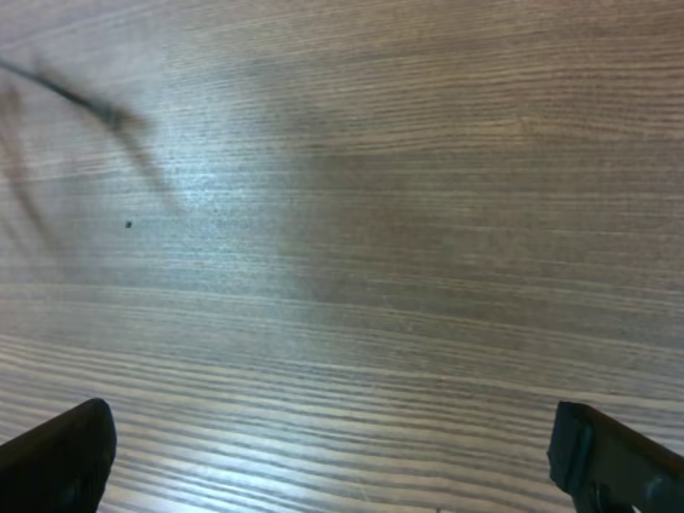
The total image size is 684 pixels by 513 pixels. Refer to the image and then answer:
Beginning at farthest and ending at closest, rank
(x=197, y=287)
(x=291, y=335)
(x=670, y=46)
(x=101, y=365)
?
(x=101, y=365), (x=197, y=287), (x=291, y=335), (x=670, y=46)

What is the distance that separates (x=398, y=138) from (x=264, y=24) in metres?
0.11

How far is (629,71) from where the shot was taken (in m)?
0.21

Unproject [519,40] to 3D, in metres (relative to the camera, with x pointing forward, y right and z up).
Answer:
(0.228, 0.088, 0.107)

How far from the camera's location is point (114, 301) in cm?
32.0

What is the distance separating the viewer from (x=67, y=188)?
334 mm

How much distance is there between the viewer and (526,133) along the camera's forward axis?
22.7 cm

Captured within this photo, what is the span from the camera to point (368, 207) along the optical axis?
0.26 metres

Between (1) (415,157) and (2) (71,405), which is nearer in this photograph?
(1) (415,157)

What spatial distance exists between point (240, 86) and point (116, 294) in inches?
6.52

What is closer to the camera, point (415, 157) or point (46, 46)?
point (415, 157)

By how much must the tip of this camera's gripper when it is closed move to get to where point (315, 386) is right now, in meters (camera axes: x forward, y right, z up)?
(0.173, -0.015, -0.041)

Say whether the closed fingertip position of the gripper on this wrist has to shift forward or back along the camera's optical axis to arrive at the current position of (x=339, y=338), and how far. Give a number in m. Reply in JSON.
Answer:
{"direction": "forward", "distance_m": 0.168}

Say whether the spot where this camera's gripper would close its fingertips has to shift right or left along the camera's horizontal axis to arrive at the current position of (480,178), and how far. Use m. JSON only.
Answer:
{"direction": "right", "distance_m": 0.071}

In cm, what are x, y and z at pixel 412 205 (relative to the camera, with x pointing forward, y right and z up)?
(24.7, 3.8, 2.7)

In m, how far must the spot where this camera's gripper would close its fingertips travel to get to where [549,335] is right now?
0.17

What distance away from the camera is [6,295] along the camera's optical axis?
35.8 centimetres

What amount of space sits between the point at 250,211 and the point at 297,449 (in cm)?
14.5

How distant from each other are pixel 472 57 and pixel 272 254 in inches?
6.03

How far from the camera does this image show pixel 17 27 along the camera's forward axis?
0.35 metres

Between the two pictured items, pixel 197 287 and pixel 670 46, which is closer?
pixel 670 46

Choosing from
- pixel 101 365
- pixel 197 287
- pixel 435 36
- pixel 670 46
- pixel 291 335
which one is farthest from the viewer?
pixel 101 365

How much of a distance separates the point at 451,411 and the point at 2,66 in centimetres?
41.4

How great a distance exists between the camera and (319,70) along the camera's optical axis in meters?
0.27

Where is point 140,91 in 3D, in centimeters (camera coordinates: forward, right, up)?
(31.0, -13.6, 11.1)

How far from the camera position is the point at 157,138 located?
30.5 cm

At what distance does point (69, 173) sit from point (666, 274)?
1.228 ft
